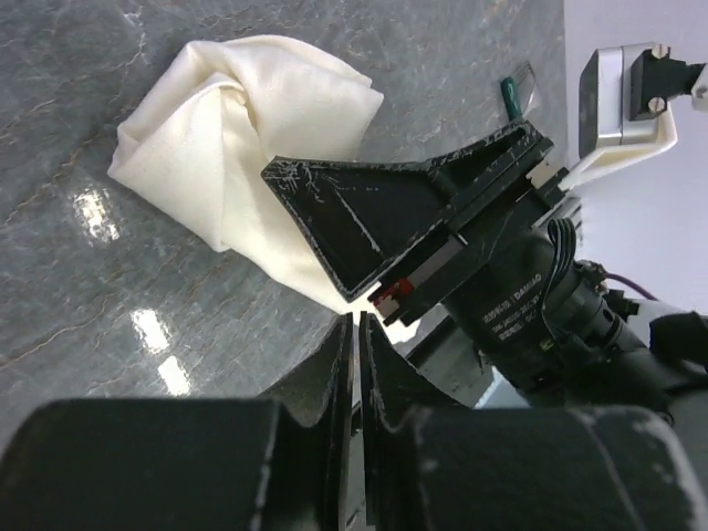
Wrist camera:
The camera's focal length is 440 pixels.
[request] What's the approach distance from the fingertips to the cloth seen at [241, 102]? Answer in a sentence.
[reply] Projected onto the approach axis, the distance from the fingertips to the cloth seen at [241, 102] comes to 0.114 meters.
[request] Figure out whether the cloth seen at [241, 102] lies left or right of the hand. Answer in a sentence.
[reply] Aligning the TCP with the cloth seen at [241, 102] requires a shift to the left.
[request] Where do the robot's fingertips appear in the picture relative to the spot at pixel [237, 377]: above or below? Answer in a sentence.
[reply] In the picture, the robot's fingertips are above the spot at pixel [237, 377].
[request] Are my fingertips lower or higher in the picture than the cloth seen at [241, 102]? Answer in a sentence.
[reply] In the picture, the fingertips appear lower than the cloth seen at [241, 102].
